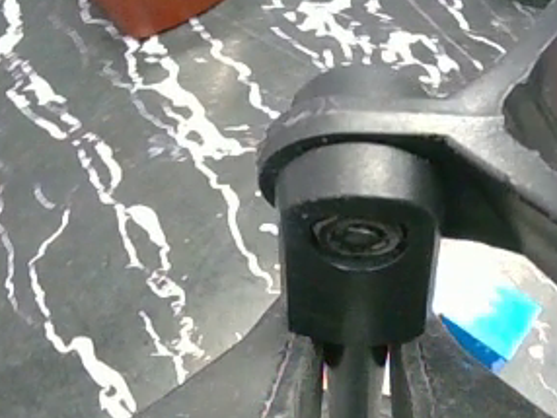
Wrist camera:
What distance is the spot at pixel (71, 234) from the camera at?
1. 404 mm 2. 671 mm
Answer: 1.
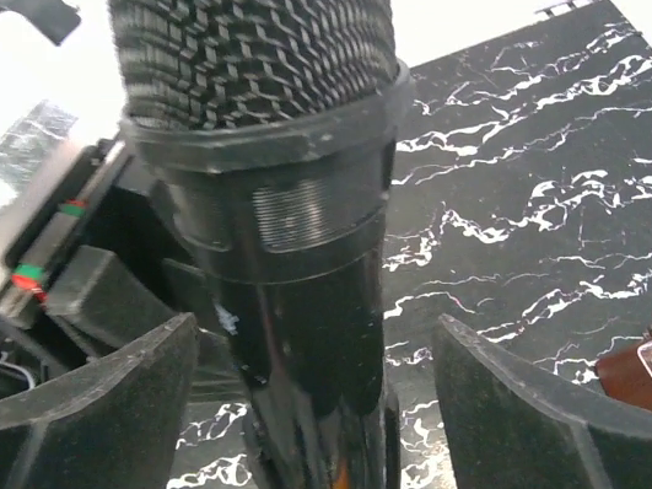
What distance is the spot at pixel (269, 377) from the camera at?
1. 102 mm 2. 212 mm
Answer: 1.
